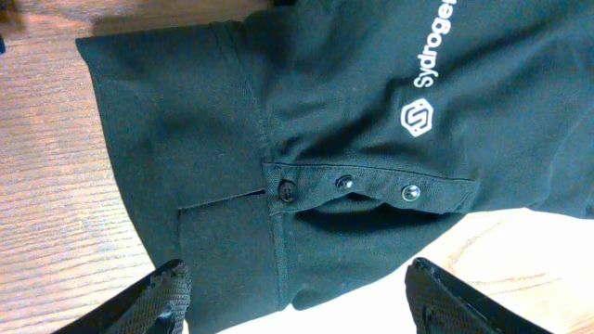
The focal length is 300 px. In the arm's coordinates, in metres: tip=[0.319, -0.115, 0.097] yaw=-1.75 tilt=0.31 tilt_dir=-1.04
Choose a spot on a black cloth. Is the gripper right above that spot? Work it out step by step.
Black cloth: pixel (418, 96)
Where the gripper would land: (263, 190)
Offset right in the image ≈ 0.099 m
Offset up in the image ≈ 0.053 m
Image right, in the arm's axes = (cos(yaw), sin(yaw)) = (cos(-1.75), sin(-1.75)) = (-0.178, -0.984)
Image up, in the arm's axes = (-sin(yaw), cos(yaw)) = (0.984, -0.178)
Move = offset right × image right + offset up × image up = 0.099 × (-0.178, -0.984) + 0.053 × (0.984, -0.178) = (0.035, -0.107) m
Goal = tip + move = (0.319, -0.115) + (0.035, -0.107) = (0.354, -0.222) m
Distance to move = √(0.035² + (-0.107)²) = 0.113 m
Lined up (within 0.02 m)? 0.113 ≥ 0.02, so no
